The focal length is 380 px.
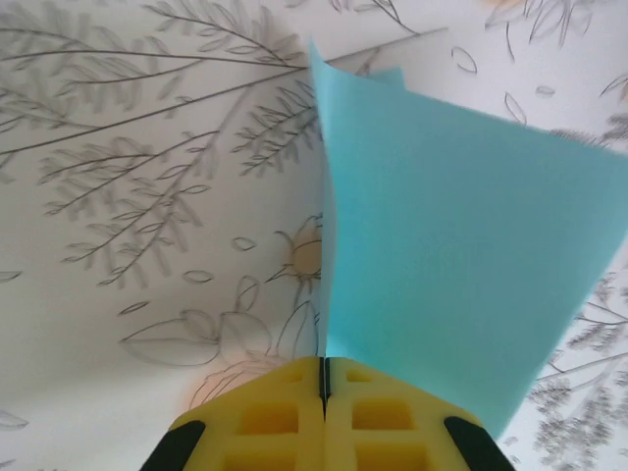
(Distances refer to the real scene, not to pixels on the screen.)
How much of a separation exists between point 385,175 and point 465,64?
0.05 m

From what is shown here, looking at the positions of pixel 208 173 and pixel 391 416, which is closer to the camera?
pixel 391 416

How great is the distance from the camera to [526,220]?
0.340 feet

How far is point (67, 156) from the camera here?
0.10m

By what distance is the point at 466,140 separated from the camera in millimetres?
105

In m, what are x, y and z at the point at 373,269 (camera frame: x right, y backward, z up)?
(0.016, -0.110, -0.010)

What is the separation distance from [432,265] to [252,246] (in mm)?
51

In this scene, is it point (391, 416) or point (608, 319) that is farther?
point (608, 319)

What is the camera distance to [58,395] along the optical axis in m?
0.10

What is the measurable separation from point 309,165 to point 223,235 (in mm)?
32

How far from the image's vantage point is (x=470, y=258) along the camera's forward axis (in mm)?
104

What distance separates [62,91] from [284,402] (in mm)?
92

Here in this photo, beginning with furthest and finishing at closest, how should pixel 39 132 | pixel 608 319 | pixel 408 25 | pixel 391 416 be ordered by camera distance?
1. pixel 608 319
2. pixel 408 25
3. pixel 39 132
4. pixel 391 416

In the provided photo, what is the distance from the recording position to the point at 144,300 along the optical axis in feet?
0.34

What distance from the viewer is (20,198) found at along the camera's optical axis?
9.6 cm

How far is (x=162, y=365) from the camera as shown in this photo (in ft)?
0.35

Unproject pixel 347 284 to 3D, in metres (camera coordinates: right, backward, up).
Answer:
(0.009, -0.112, -0.014)

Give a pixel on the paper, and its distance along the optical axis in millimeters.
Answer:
[461, 265], 104 millimeters
